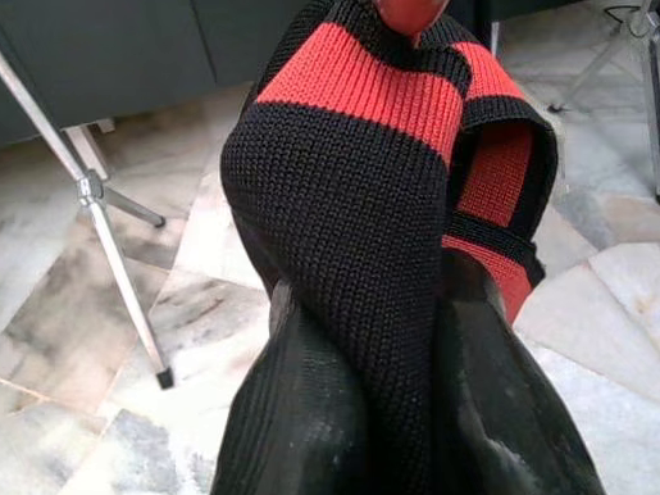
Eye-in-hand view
Question: Would the surface at (378, 195) be more than 120 millimetres from the camera in this shot?
Answer: No

Question: How far is the surface at (401, 67) from where the picture was taken? Answer in mm. Digits only.
Answer: 76

Question: What is the true 3D distance from the surface at (378, 195) to the surface at (646, 434)? Answer in mm. Digits only.
Answer: 881

Question: Which is more close to camera, the surface at (623, 264) or the surface at (363, 101)?
Answer: surface at (363, 101)

Question: Checking: how far is the surface at (397, 239) from my camera right now? Answer in mm. Digits only.
Answer: 65

Question: Say the depth of the surface at (646, 434). Answer in mm. Digits only.
Answer: 755

Question: depth from camera for the surface at (313, 298)
Answer in mm. Digits only.
Answer: 64

Question: For the log: distance between the surface at (401, 67) and the surface at (397, 239)? Answer in mm. Digits only.
Answer: 28

